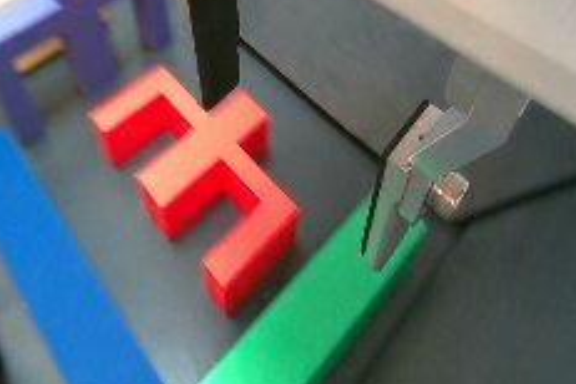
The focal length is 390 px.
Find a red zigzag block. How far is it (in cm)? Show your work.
Pixel: (213, 155)
Opposite edges: (143, 77), (278, 259)
Apparent size = sqrt((278 - 143)^2 + (259 - 77)^2) = 227 px
True size: about 16.1 cm
Distance = focal length * true size / apparent size = 390 * 16.1 / 227 = 27.7 cm
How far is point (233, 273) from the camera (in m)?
0.241
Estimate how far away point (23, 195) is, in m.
0.253
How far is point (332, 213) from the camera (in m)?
0.302
